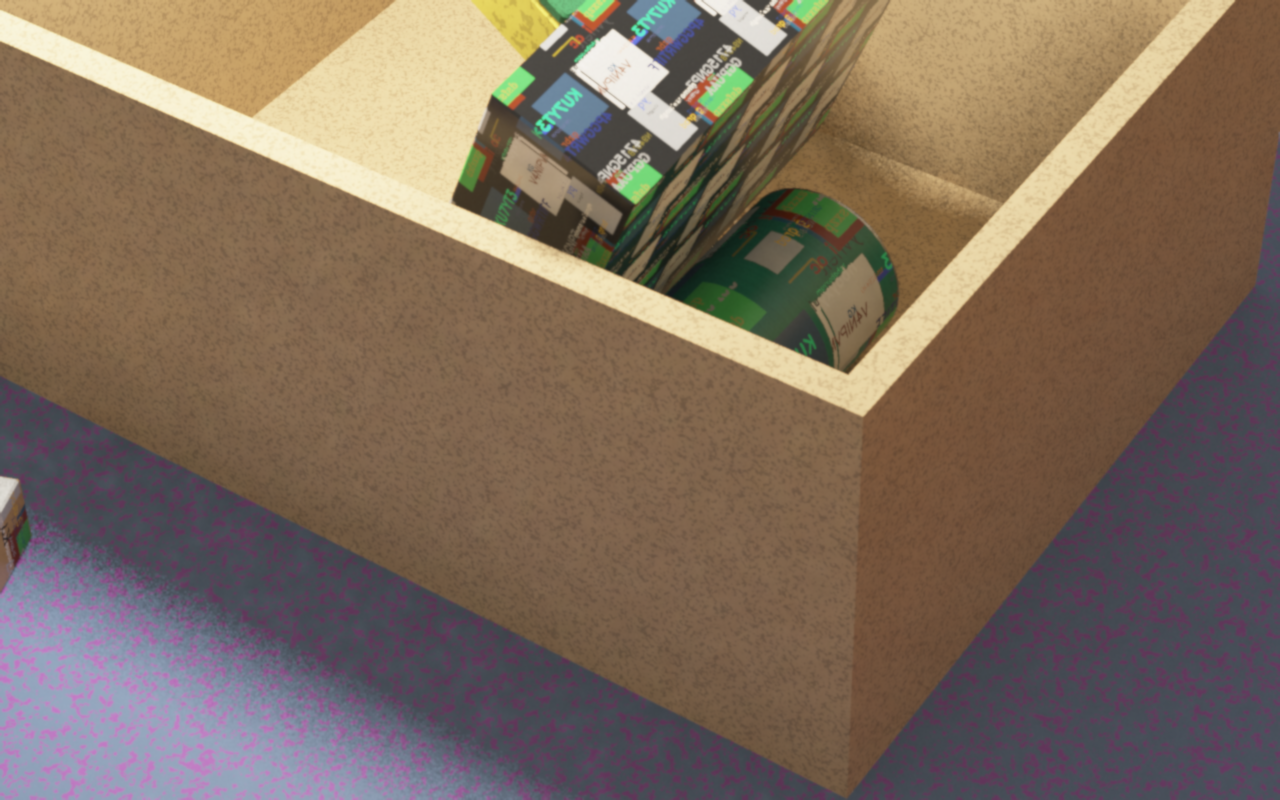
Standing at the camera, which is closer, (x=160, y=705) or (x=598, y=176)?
(x=598, y=176)

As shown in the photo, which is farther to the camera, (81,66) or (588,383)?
(81,66)

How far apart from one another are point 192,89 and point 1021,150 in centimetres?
32.6

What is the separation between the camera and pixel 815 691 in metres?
0.95

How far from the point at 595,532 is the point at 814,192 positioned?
18.7cm

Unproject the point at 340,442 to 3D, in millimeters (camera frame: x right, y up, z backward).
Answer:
(-101, -14, -1019)

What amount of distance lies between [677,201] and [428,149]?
0.891 feet

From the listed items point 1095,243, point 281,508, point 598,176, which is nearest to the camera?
point 598,176

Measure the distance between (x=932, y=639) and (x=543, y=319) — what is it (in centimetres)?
17.6

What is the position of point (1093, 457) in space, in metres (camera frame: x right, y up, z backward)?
(0.159, -0.020, -1.057)

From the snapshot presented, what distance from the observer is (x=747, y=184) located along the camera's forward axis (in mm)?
1081

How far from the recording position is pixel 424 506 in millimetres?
1013

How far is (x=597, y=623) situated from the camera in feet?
3.26

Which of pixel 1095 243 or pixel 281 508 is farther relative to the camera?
pixel 281 508

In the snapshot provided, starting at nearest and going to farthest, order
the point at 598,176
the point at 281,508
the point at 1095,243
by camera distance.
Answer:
the point at 598,176 → the point at 1095,243 → the point at 281,508

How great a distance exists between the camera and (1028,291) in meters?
0.93

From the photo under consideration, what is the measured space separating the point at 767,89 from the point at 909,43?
0.673 feet

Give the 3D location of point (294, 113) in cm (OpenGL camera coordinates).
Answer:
(-14.2, 11.7, -123.5)

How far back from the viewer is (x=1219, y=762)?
0.98 m

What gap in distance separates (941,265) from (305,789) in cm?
33.8

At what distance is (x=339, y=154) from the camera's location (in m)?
1.21

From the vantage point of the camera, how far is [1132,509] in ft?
3.49

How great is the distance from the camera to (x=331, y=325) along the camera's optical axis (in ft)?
3.22
